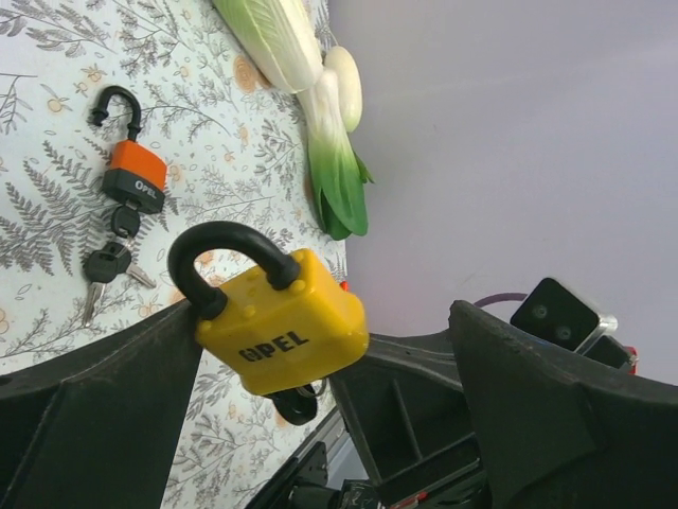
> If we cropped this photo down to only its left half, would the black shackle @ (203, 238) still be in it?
Yes
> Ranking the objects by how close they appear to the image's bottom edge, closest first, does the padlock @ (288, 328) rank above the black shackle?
Yes
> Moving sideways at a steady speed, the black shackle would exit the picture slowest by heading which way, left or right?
Right
